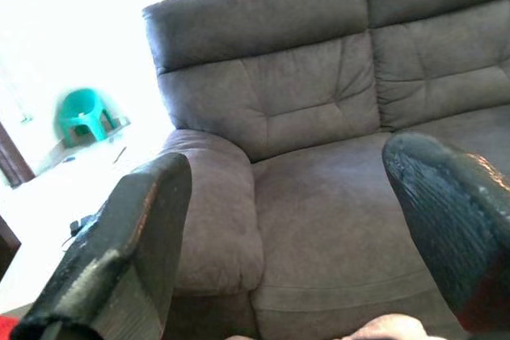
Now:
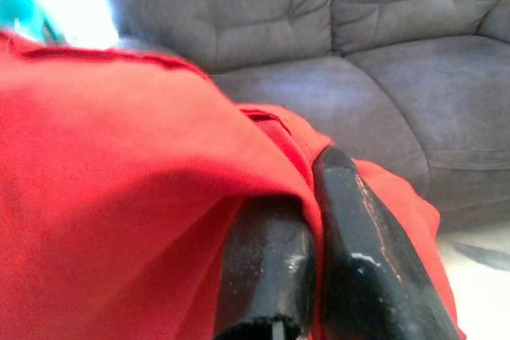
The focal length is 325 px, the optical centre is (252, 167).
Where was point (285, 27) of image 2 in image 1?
[333, 109]
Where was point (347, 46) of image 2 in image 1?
[397, 122]
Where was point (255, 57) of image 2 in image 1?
[306, 140]
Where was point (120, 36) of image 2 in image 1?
[178, 129]
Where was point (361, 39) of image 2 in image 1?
[411, 115]
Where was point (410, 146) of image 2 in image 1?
hidden
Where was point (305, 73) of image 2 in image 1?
[359, 153]
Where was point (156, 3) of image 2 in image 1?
[210, 98]
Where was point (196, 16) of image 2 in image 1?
[248, 106]
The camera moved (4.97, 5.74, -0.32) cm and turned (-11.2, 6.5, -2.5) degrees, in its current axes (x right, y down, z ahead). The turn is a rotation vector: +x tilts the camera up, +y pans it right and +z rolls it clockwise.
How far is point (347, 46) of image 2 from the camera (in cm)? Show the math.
Same point in image 1: (397, 122)
Lens distortion: small
With the camera's turn undone = (397, 122) rotated by (11.2, -6.5, 2.5) degrees = (363, 64)
Shift in y = 64 - 46 = 18 px
Pixels from centre = 64 - 167 = -103 px
Depth = (focal length · move down - pixels from centre · move ahead) / shift = (325 · 5.74 - (-103) · (-0.32)) / 18 = (1865.5 - 32.96) / 18 = 1832.54 / 18 = 101.8 cm
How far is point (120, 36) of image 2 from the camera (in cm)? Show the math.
Same point in image 1: (178, 129)
Lens distortion: small
With the camera's turn undone = (178, 129) rotated by (11.2, -6.5, 2.5) degrees = (137, 55)
Shift in y = 55 - 36 = 19 px
Pixels from centre = 55 - 167 = -112 px
Depth = (focal length · move down - pixels from centre · move ahead) / shift = (325 · 5.74 - (-112) · (-0.32)) / 19 = (1865.5 - 35.84) / 19 = 1829.66 / 19 = 96.3 cm
